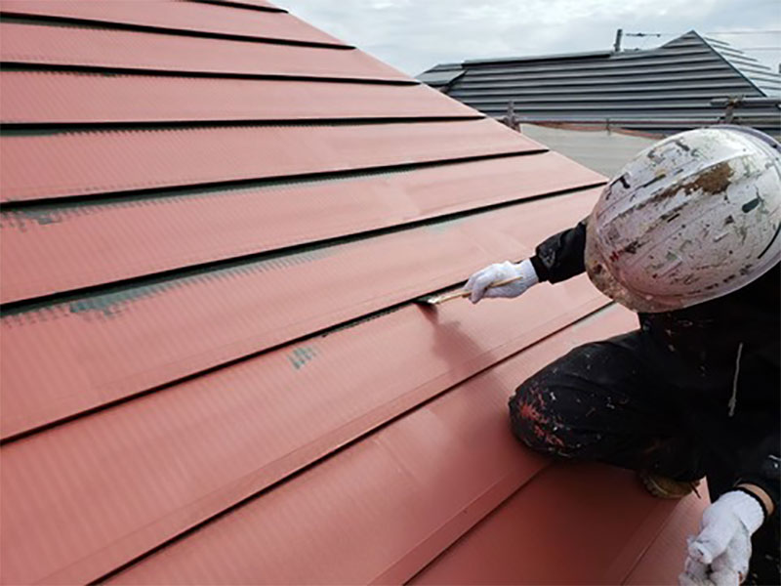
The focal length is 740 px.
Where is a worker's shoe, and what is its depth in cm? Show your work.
Location: (667, 485)
Edge pixels: (640, 481), (699, 493)
Apparent size = √((699 - 640)² + (493 - 481)²) = 60 px
Physical size ≈ 10.2 cm
Depth = focal length · physical size / apparent size = 740 · 10.2 / 60 = 125.8 cm
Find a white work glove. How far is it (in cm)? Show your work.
Location: (501, 274)
Edge pixels: (464, 289), (535, 272)
Apparent size = √((535 - 464)² + (289 - 272)²) = 73 px
Physical size ≈ 13.5 cm
Depth = focal length · physical size / apparent size = 740 · 13.5 / 73 = 136.8 cm
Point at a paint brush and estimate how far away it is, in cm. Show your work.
Location: (460, 293)
Edge pixels: (415, 302), (522, 277)
Apparent size = √((522 - 415)² + (302 - 277)²) = 110 px
Physical size ≈ 20.0 cm
Depth = focal length · physical size / apparent size = 740 · 20.0 / 110 = 134.5 cm
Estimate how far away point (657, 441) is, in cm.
126.8
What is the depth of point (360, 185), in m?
1.50
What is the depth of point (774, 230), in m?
1.03
